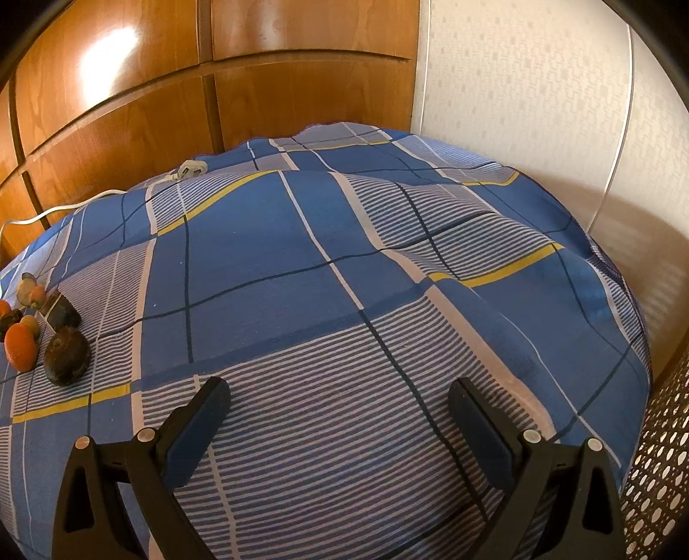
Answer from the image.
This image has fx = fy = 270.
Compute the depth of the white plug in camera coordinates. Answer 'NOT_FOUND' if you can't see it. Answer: Estimated at 258 mm.
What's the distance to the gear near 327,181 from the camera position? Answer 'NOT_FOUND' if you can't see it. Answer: NOT_FOUND
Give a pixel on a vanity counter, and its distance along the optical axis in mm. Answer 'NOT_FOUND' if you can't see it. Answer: NOT_FOUND
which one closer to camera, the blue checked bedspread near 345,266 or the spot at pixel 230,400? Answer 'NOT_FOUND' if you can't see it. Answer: That's the spot at pixel 230,400.
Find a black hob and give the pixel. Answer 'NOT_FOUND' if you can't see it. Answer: NOT_FOUND
